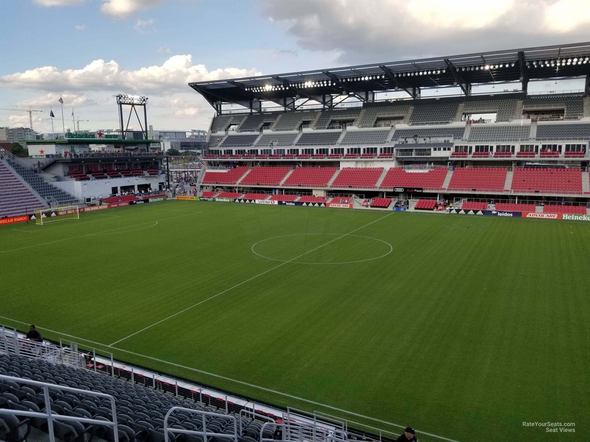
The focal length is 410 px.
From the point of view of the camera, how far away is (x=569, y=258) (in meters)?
24.8

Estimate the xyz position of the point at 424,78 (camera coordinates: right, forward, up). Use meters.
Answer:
(17.69, 55.31, 19.50)

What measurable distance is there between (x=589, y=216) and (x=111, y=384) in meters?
42.9

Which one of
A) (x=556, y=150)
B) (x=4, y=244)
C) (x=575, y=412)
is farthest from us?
(x=556, y=150)

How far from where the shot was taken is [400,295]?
757 inches

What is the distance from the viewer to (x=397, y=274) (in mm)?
22359

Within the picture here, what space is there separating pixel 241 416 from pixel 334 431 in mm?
2210

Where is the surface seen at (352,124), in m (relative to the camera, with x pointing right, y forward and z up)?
(8.94, 62.62, 14.90)

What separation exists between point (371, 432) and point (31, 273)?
22.4 m

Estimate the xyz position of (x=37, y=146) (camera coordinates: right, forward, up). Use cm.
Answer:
(-3590, 5666, 1042)

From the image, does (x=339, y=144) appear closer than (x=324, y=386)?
No

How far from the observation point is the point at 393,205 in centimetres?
4806

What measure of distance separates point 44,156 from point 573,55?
66.2 m

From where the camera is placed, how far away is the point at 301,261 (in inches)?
1008

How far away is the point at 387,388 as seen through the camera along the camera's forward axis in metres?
11.9

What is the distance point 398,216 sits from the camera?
43.0m

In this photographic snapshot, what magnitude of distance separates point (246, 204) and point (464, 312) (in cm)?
4135

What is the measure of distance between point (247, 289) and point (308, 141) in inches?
1795

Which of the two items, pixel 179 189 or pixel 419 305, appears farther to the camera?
pixel 179 189

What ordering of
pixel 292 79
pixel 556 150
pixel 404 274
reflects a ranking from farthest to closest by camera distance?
pixel 292 79 → pixel 556 150 → pixel 404 274

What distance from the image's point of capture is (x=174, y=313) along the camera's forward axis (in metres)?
17.7

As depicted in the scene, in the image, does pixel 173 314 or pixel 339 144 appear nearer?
pixel 173 314

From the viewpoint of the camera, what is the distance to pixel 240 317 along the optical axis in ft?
56.1
